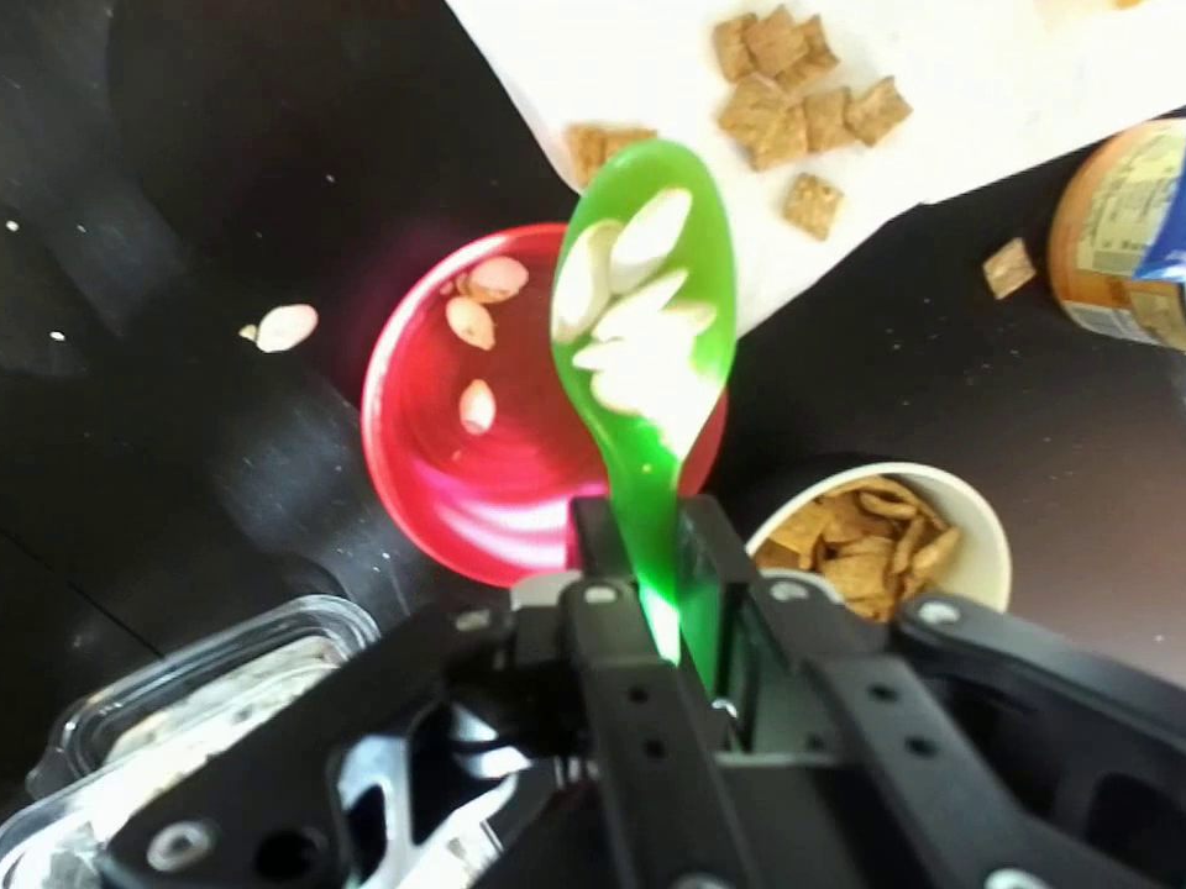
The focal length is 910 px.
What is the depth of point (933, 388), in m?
0.371
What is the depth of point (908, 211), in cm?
34.4
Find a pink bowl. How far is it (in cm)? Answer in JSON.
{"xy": [424, 462], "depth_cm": 32.5}
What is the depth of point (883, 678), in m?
0.100
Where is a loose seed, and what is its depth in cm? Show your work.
Position in the image: (288, 326)
Opposite edges: (256, 332), (317, 323)
Size in the image = √((317 - 256)² + (332 - 323)²) = 62 px
True size ≈ 2.1 cm
Depth = focal length × true size / size in the image = 910 × 2.1 / 62 = 30.8 cm
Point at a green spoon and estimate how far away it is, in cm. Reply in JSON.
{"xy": [644, 474], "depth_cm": 15.8}
